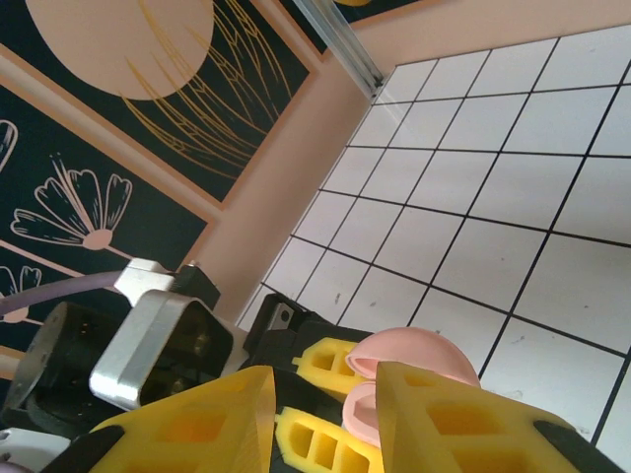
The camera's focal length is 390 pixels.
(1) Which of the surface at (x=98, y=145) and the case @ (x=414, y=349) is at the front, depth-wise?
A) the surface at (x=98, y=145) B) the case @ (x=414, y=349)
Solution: B) the case @ (x=414, y=349)
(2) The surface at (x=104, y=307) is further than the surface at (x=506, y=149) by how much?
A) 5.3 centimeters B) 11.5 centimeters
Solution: B) 11.5 centimeters
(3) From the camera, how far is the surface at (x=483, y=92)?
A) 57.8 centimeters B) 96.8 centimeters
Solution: A) 57.8 centimeters
